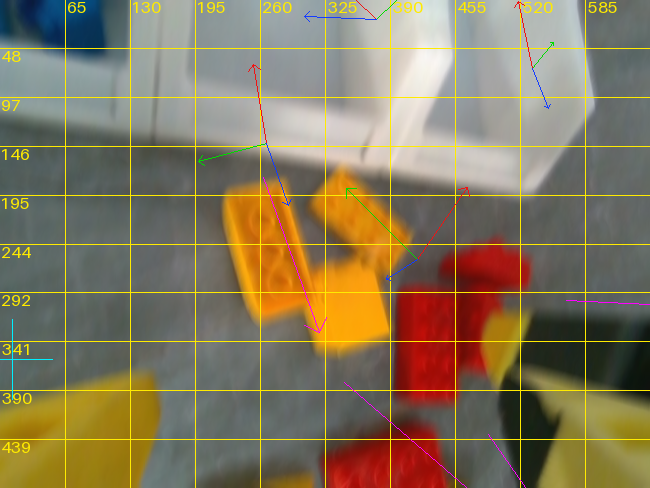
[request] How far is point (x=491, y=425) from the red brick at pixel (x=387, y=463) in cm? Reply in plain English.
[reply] Estimated: 9.7cm.
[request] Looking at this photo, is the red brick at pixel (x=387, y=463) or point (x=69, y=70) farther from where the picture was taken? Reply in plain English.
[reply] I'd go with the red brick at pixel (x=387, y=463).
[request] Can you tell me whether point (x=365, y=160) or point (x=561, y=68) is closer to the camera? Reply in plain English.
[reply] The closer one is point (x=365, y=160).
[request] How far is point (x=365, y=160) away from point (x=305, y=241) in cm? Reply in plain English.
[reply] Looks like 5.7cm.
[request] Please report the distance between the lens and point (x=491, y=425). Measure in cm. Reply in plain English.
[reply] Maybe 25.8cm.
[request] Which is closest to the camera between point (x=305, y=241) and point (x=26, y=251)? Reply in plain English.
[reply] Should be point (x=26, y=251).
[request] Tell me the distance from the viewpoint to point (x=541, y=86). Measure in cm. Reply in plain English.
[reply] It's 26.1cm away.
